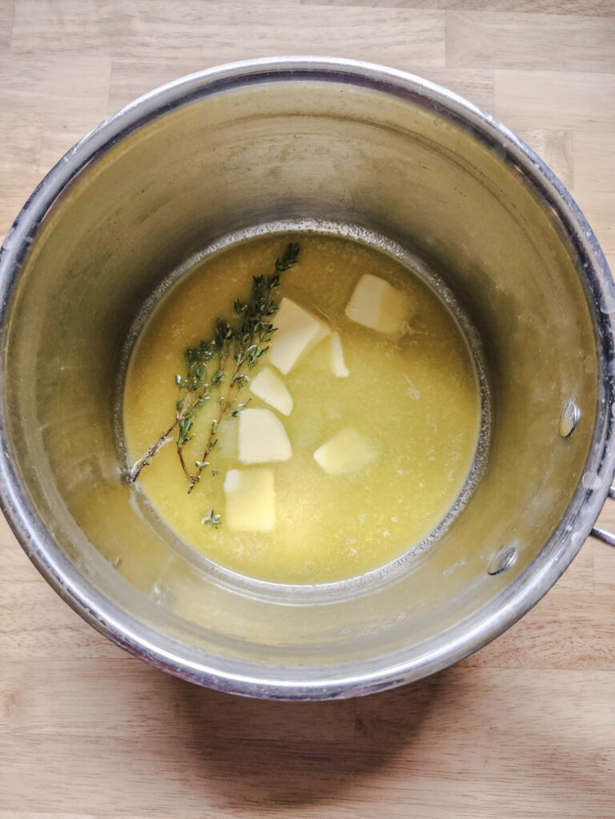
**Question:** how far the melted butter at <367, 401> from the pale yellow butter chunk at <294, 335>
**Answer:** ~4.5 centimeters

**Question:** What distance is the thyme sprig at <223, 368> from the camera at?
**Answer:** ~49.3 centimeters

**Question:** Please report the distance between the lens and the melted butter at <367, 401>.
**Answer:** ~49.2 centimeters

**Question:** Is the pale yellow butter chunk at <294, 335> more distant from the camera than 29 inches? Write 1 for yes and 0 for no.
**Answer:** 0

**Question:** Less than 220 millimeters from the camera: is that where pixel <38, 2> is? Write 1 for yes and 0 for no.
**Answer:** 0

